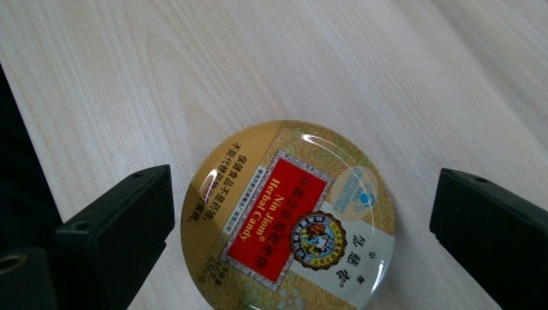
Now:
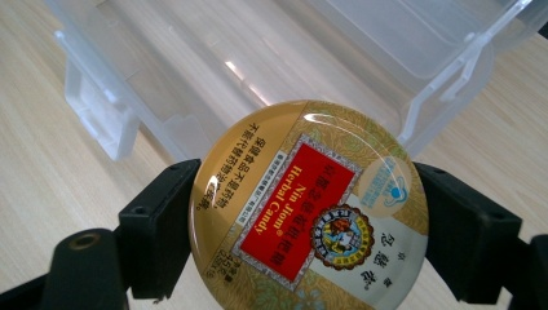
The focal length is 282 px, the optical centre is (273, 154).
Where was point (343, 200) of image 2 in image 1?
moved
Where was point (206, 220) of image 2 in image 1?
moved
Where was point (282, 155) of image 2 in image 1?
moved
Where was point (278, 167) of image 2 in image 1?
moved
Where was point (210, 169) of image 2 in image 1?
moved
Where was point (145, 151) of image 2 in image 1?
out of view
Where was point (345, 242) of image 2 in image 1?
moved
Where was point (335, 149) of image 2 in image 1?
moved
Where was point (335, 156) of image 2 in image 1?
moved
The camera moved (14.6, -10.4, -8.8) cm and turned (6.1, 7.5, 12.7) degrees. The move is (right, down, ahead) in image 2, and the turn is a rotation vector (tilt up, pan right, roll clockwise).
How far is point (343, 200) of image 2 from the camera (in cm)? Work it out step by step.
In image 1: it moved, so can't triangulate
Estimated depth ≈ 7.7 cm
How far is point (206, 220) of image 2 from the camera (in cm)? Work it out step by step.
In image 1: it moved, so can't triangulate
Estimated depth ≈ 7.8 cm
